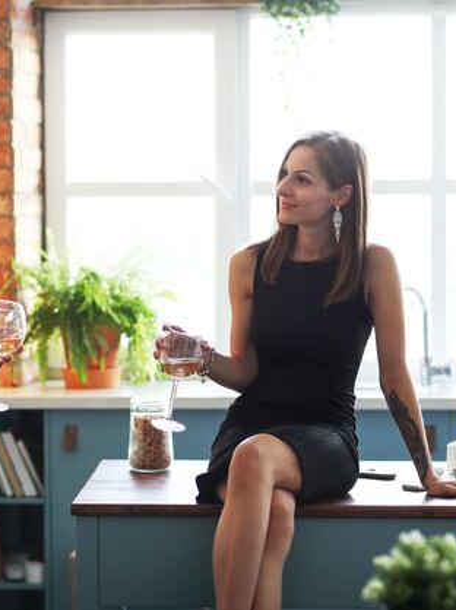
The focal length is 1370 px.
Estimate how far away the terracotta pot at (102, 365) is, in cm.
453.1
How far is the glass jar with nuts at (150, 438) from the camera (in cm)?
338.5
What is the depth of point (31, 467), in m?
4.426
